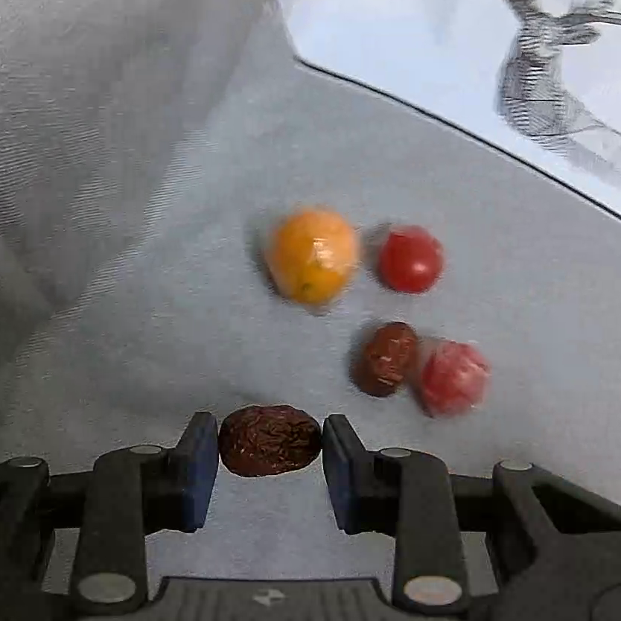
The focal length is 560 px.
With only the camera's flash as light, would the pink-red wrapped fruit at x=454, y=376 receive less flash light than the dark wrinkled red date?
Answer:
yes
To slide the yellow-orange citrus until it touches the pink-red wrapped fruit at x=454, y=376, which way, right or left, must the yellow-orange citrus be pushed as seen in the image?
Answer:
right
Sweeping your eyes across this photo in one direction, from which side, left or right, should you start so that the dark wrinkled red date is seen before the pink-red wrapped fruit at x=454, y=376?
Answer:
left
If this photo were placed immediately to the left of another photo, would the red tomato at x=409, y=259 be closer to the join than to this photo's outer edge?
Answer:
yes
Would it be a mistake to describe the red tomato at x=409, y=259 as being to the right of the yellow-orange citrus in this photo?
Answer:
no
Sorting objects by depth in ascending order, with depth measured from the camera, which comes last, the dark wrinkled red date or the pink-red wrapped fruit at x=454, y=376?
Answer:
the pink-red wrapped fruit
